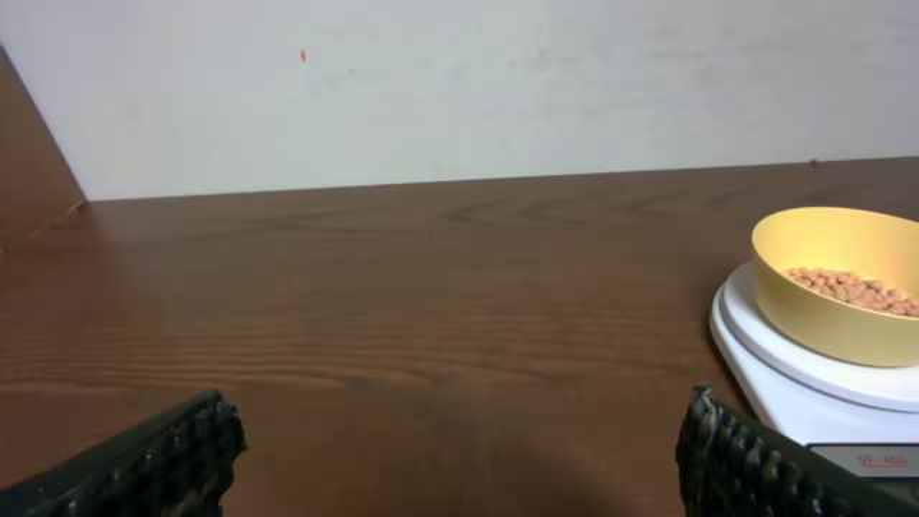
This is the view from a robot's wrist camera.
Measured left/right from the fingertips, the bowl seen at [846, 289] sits twenty-four centimetres right.
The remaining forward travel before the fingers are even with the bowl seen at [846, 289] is eighteen centimetres.
